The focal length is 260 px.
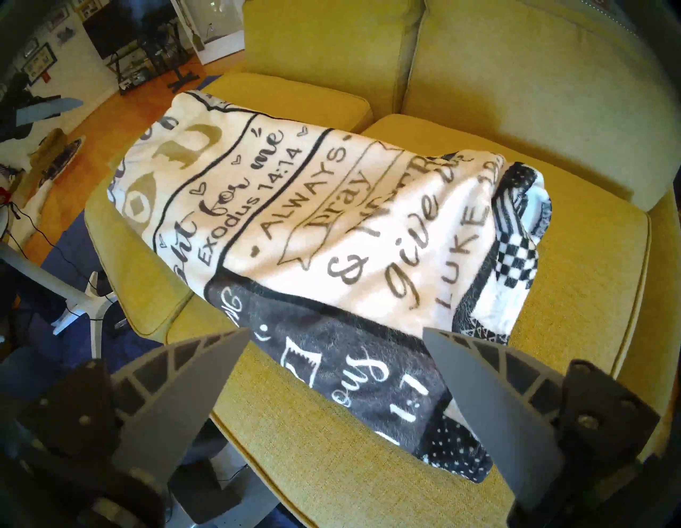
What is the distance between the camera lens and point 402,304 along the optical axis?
24.6 centimetres

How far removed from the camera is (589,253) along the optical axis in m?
0.295

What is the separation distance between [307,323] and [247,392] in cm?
13.8

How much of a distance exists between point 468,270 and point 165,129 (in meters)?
0.631

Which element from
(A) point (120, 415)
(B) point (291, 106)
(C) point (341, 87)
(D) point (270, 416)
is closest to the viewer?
(A) point (120, 415)

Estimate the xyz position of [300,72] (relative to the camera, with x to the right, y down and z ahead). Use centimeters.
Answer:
(-10.1, -53.7, 68.3)

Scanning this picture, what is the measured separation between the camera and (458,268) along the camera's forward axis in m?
0.235

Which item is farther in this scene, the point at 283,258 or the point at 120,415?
the point at 283,258

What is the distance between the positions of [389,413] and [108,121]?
14.797ft

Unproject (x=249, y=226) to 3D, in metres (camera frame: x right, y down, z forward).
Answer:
(-0.109, -0.043, 0.321)

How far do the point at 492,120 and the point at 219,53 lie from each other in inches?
149.54

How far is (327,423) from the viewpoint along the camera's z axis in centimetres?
27.2

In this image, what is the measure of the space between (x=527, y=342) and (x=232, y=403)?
0.365 m

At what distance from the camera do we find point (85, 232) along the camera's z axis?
1.609 metres

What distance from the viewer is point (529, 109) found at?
417 mm

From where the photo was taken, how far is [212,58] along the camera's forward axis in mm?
2883

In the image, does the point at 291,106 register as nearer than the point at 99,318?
Yes

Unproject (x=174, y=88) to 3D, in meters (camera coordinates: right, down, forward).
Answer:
(-1.922, -2.061, 2.684)

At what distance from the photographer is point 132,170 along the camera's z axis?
18.26 inches

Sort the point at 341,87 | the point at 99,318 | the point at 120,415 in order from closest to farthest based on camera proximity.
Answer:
1. the point at 120,415
2. the point at 341,87
3. the point at 99,318

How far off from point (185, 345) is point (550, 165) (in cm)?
56.4

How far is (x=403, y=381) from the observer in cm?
23.0

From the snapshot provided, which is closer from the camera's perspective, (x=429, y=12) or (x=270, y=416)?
(x=270, y=416)
